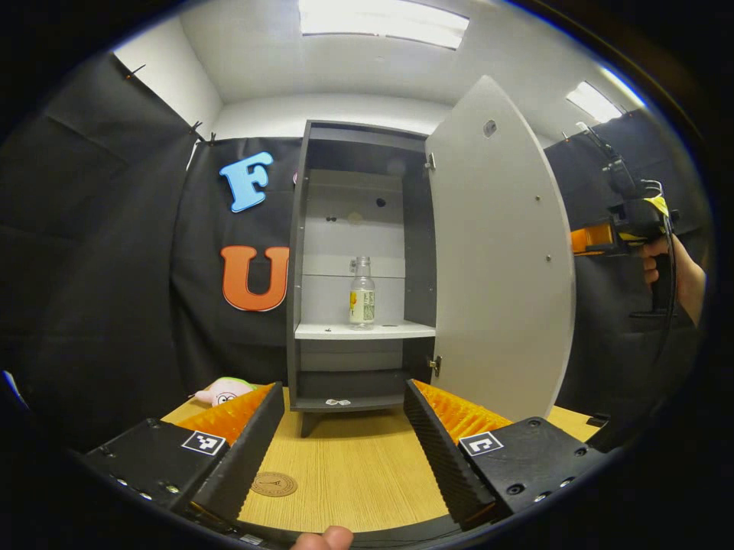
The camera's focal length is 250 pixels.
Is the pink plush toy located at (222, 391) or pixel (196, 322) the nearer one?
The pink plush toy located at (222, 391)
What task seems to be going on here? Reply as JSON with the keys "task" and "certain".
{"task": "possibly reaching for the bottle in the cabinet, or opening or closing its door", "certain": false}
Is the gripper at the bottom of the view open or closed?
Open
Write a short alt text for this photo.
Gripper facing an open cabinet with a bottle inside
